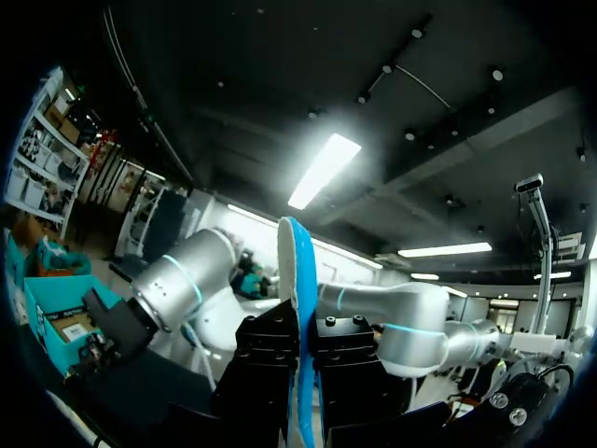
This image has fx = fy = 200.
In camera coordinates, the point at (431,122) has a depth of 4.8 feet.
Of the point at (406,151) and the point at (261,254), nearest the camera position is the point at (406,151).
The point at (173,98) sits 6.7 feet from the camera.
